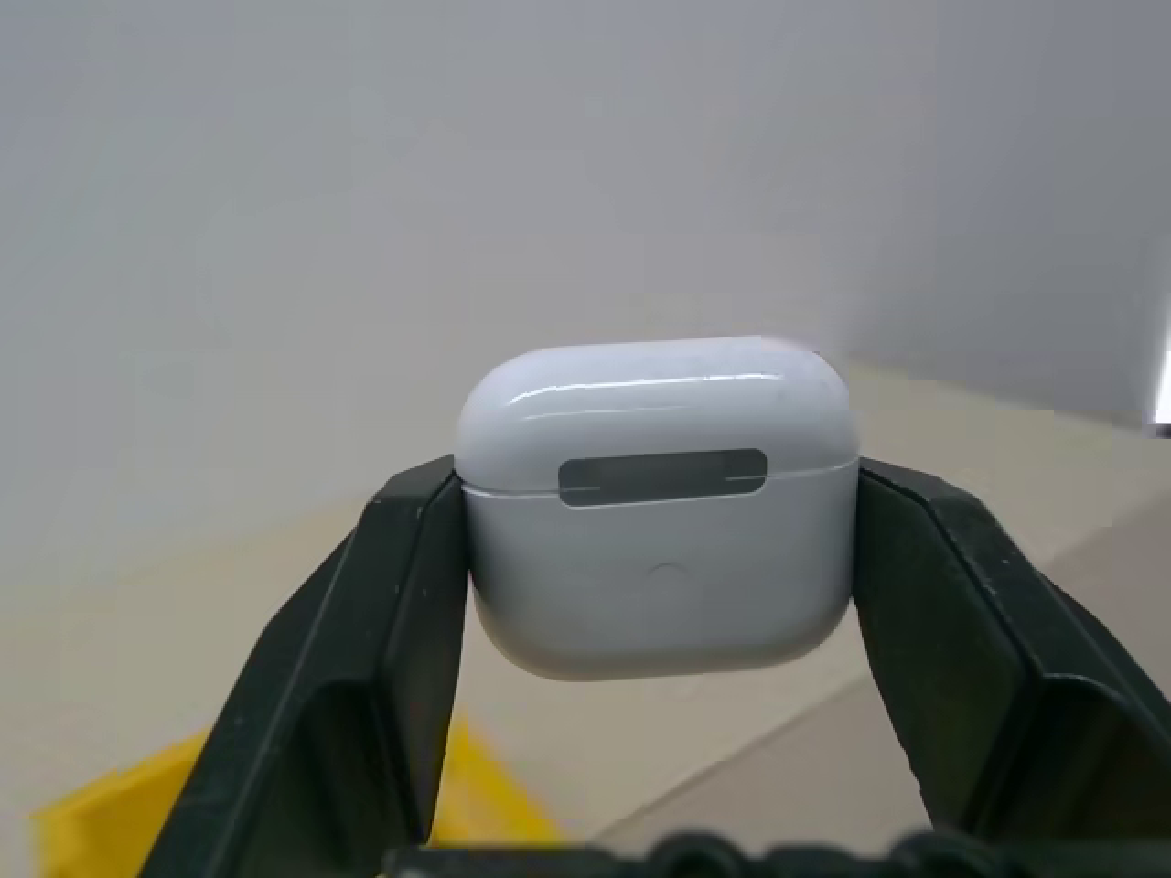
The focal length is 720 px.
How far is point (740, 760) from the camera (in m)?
0.322
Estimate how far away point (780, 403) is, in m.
0.083
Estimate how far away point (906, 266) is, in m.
0.891
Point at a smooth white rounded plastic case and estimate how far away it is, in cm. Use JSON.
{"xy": [657, 505], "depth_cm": 8.6}
